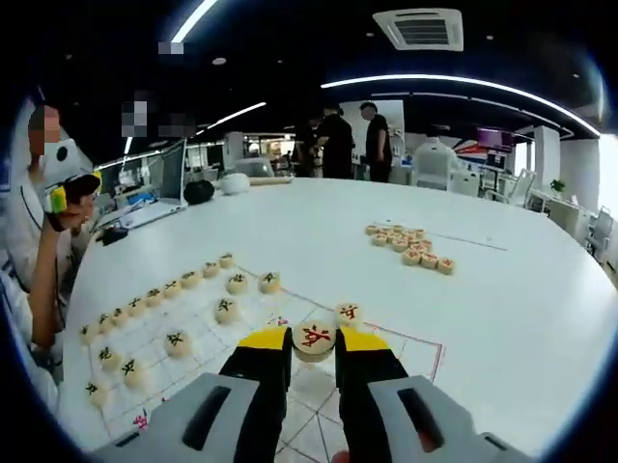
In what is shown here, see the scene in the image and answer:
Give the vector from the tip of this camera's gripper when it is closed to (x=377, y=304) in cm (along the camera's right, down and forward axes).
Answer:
(5.4, 1.5, 6.3)

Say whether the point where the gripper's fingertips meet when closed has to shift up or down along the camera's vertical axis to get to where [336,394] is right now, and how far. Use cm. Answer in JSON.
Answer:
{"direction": "down", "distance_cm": 5.2}

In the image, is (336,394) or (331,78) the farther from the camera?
(331,78)

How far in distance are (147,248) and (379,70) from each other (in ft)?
14.13

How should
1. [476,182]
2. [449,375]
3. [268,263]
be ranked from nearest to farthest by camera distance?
1. [449,375]
2. [268,263]
3. [476,182]

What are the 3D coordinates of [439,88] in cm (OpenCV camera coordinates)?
(297.8, -340.6, 315.2)

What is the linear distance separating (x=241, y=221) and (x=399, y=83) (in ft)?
16.44

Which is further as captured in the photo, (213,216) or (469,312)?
(213,216)

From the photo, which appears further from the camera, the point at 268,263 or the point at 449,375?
the point at 268,263

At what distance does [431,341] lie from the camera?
5.30 inches

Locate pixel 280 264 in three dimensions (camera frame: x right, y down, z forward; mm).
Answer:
(-43, 42, 275)

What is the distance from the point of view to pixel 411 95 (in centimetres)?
387.4

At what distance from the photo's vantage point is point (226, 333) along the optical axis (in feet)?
0.52

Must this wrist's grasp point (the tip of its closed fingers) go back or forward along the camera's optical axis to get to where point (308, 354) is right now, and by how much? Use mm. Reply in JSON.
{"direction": "back", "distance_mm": 29}

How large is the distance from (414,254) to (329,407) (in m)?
0.23

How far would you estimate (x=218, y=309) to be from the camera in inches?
6.85

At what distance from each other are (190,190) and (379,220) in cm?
69.7

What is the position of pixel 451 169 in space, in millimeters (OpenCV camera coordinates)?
(1654, -771, 1937)

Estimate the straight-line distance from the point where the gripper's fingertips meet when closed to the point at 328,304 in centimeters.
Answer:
7.0

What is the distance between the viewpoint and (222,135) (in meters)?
4.84

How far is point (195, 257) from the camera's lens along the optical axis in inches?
11.90

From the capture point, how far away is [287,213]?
504 millimetres

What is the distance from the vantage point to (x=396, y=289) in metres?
0.21

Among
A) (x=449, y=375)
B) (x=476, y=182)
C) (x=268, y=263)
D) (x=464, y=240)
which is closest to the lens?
(x=449, y=375)

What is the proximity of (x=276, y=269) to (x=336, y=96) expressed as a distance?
5352mm

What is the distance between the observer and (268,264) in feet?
0.91

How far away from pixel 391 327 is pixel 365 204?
0.45 meters
